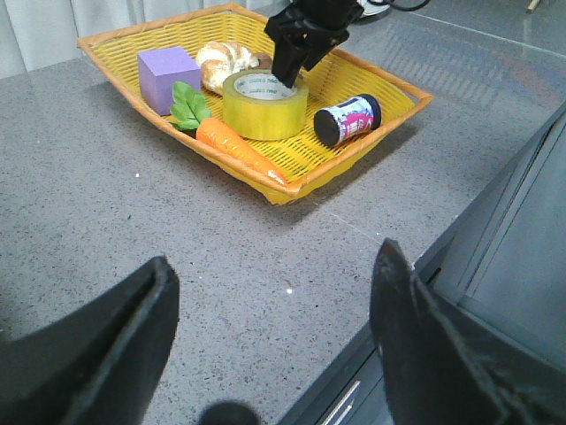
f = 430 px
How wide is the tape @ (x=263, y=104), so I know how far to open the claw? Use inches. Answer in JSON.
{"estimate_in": 4.2}
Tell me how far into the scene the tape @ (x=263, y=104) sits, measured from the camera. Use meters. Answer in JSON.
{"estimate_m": 0.517}
